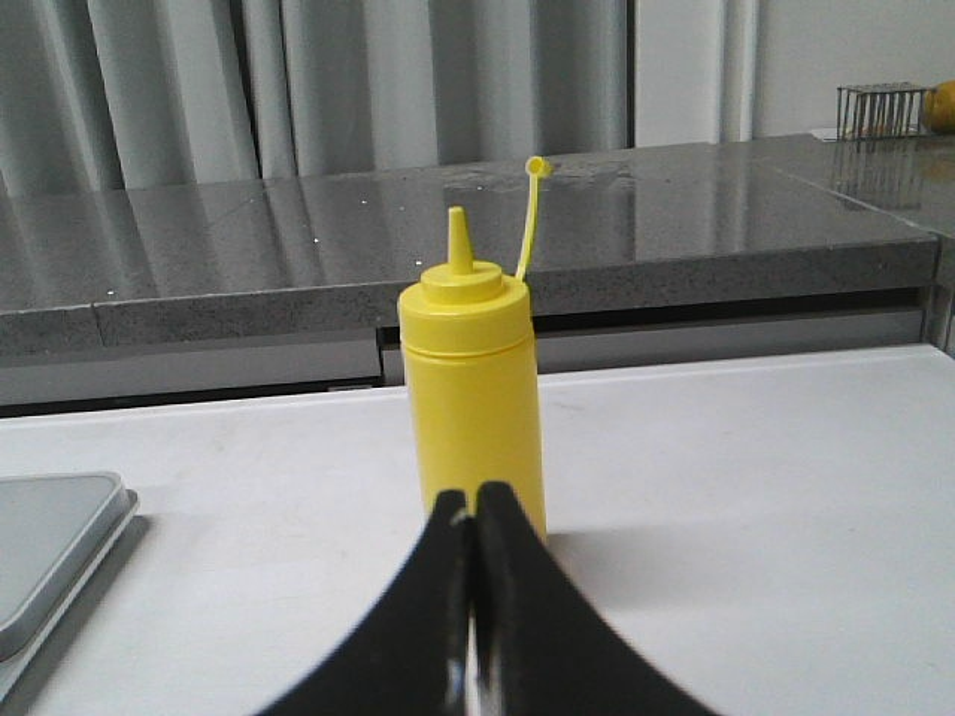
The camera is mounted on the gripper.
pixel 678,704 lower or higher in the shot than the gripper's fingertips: Lower
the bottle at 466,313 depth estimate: 311 mm
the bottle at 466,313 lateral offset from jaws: Left 7 mm
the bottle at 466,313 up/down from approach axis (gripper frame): Down 28 mm
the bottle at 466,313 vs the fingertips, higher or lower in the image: Higher
